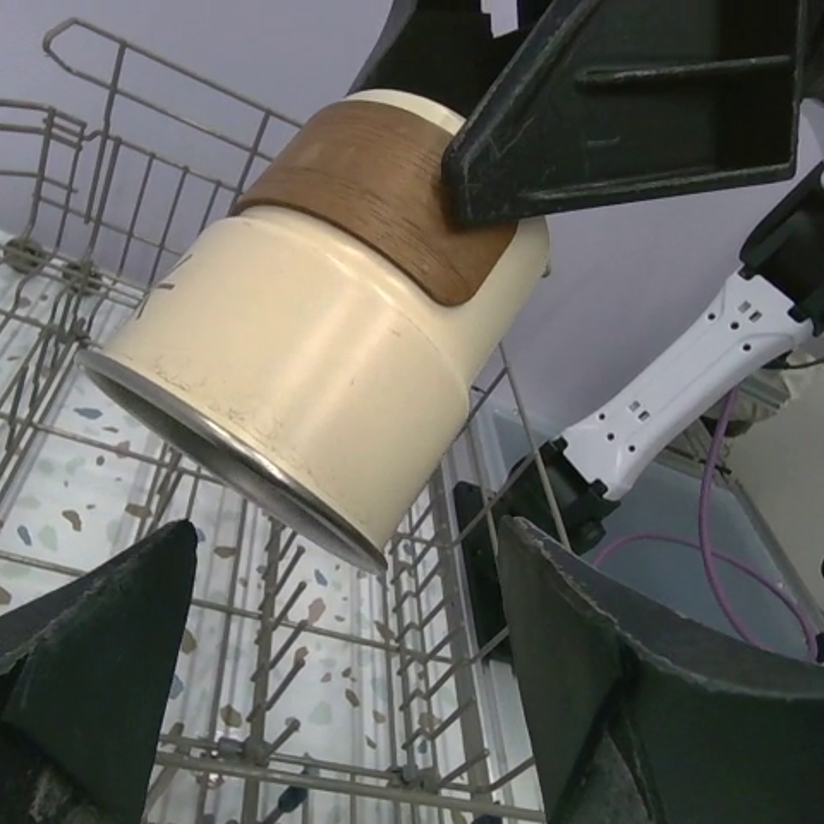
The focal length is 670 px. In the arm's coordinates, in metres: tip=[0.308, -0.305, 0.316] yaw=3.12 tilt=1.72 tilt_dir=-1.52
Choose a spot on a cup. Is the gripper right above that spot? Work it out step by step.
Cup: at (323, 361)
Going straight down, the gripper lands at: (348, 528)
Offset right in the image ~ -0.023 m
Offset up in the image ~ -0.005 m (as if seen from straight overhead; perspective puts the point's pixel above the landing spot)
Image right, in the arm's axes = (cos(yaw), sin(yaw)) = (cos(3.12), sin(3.12)) = (-1.000, 0.022)
Image up, in the arm's axes = (-sin(yaw), cos(yaw)) = (-0.022, -1.000)
Move = offset right * image right + offset up * image up = -0.023 * (-1.000, 0.022) + (-0.005) * (-0.022, -1.000) = (0.023, 0.004) m
Goal = tip + move = (0.308, -0.305) + (0.023, 0.004) = (0.331, -0.301) m
Length of the move = sqrt(0.023**2 + 0.004**2) = 0.023 m
Lined up (within 0.02 m)? 0.023 >= 0.02, so no
